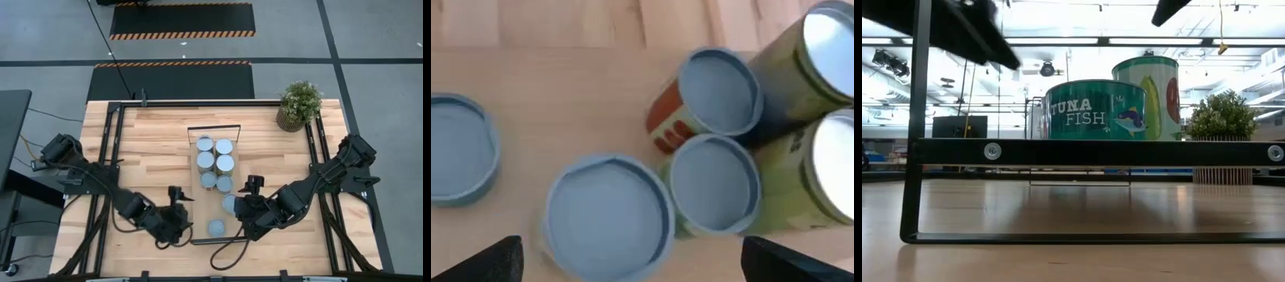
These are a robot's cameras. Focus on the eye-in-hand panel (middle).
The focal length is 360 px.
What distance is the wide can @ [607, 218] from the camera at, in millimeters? 169mm
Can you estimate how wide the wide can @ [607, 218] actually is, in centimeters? 6.2cm
